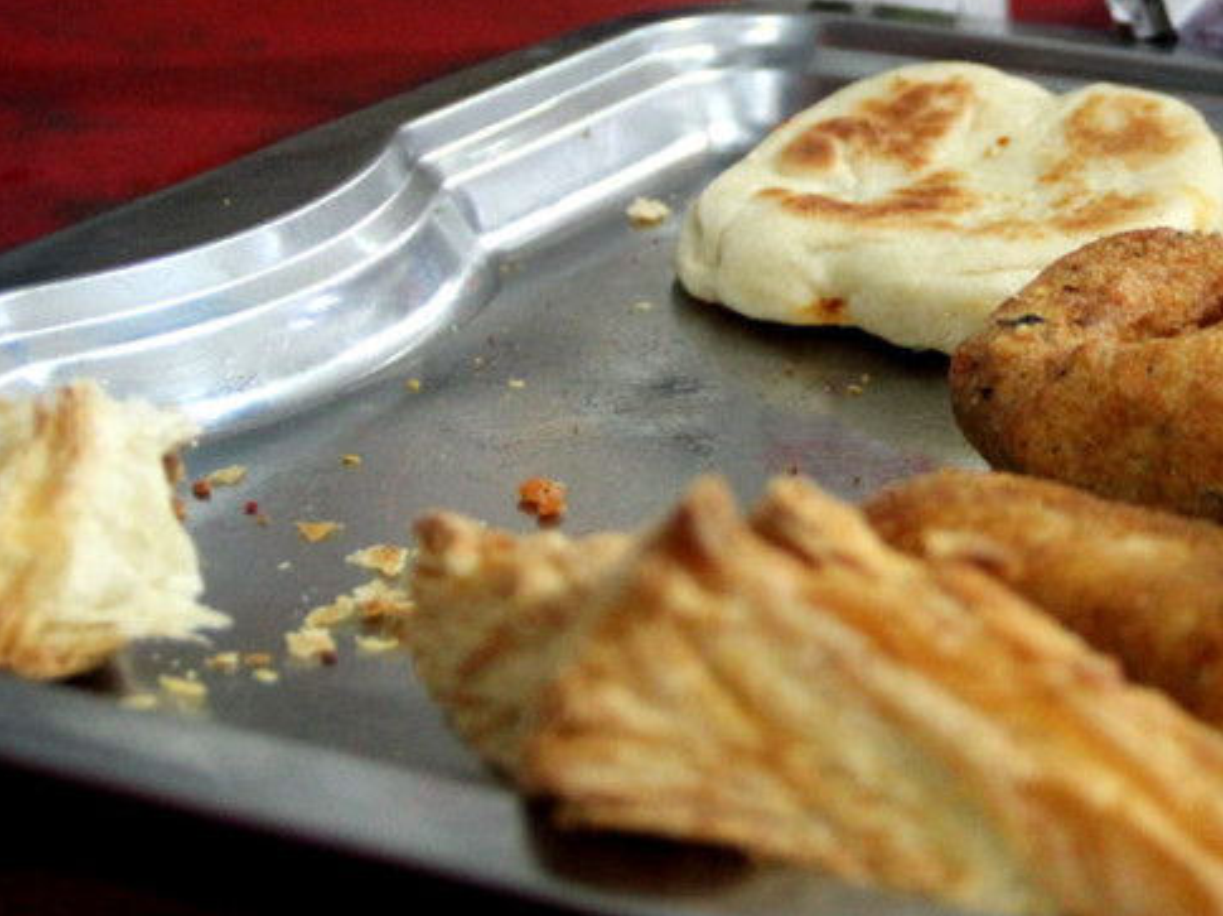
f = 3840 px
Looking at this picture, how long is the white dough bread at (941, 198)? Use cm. I make the white dough bread at (941, 198) about 10.6 centimetres.
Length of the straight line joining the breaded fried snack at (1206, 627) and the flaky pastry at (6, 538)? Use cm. I'd say 17.6 centimetres.
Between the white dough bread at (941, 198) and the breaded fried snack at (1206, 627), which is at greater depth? It would be the white dough bread.
